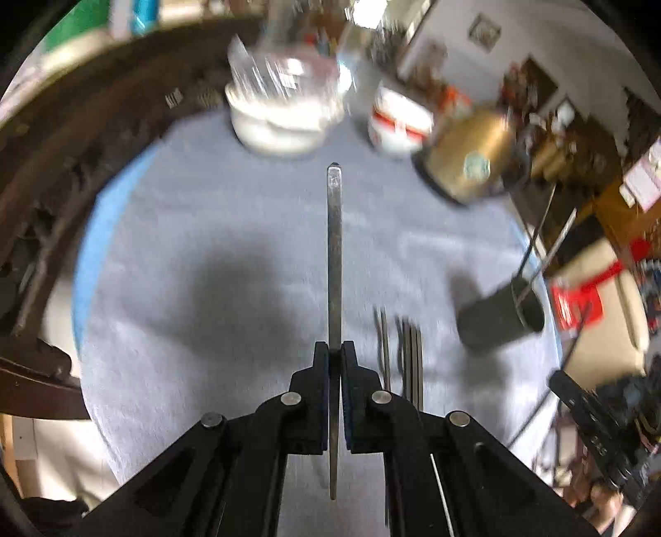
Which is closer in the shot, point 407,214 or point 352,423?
point 352,423

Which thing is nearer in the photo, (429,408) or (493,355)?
(429,408)

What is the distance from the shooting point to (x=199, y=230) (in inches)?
9.58

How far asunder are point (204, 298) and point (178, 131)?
0.988 ft

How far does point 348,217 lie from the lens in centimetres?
31.8

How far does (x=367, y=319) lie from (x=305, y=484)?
0.174 meters

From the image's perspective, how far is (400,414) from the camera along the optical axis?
7.0 cm

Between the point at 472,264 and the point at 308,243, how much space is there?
0.267m

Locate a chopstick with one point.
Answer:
(334, 256)

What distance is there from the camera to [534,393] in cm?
28.9

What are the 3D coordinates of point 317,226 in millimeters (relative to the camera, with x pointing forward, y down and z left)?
(295, -67, 15)

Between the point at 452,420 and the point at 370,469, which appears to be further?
the point at 370,469

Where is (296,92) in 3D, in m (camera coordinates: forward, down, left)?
(0.237, -0.227, 0.040)

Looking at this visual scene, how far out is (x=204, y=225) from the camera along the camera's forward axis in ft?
0.813

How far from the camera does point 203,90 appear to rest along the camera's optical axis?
0.373 m

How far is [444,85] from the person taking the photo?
2727 mm

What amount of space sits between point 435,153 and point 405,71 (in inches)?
164.08

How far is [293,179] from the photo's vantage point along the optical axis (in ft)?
1.053
